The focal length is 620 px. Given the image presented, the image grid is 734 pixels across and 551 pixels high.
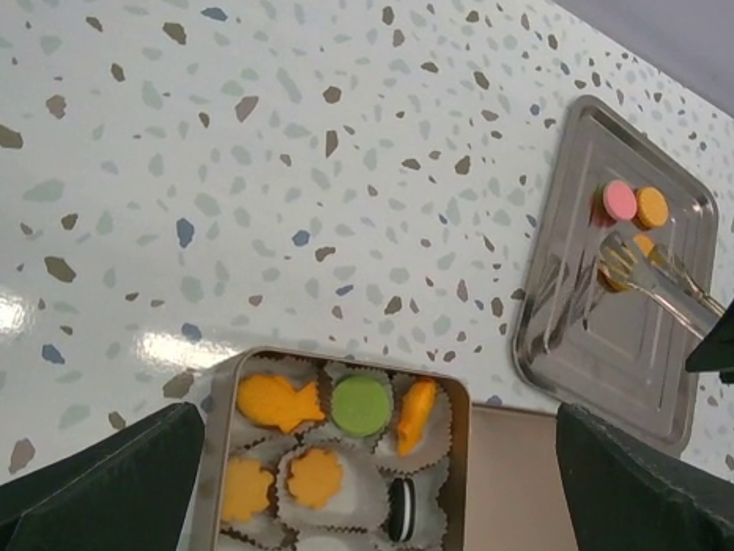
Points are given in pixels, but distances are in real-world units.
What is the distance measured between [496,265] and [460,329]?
79 mm

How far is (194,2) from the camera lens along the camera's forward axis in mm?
500

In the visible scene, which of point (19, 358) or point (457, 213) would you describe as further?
point (457, 213)

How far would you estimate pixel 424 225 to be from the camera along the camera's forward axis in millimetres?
550

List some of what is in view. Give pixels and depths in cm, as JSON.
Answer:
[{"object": "pink cookie", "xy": [619, 202], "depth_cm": 65.8}, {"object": "steel tray", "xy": [637, 356], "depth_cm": 63.9}, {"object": "open tin", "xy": [213, 528], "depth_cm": 36.6}]

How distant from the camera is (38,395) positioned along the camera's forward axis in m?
0.39

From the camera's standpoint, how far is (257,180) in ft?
1.60

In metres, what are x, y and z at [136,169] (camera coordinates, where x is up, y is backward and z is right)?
(0.074, -0.449, -0.162)

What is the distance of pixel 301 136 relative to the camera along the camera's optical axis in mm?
515

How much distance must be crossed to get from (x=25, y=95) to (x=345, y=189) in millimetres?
234

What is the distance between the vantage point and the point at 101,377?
406 mm

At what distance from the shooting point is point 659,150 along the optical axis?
71.8 centimetres

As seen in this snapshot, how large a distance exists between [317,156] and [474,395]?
0.804ft

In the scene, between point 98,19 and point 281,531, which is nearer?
point 281,531

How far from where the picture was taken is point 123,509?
0.352 ft

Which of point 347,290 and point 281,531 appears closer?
point 281,531

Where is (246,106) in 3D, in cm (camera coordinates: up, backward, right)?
(13.3, -49.9, -9.4)

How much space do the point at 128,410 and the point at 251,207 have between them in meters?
0.17
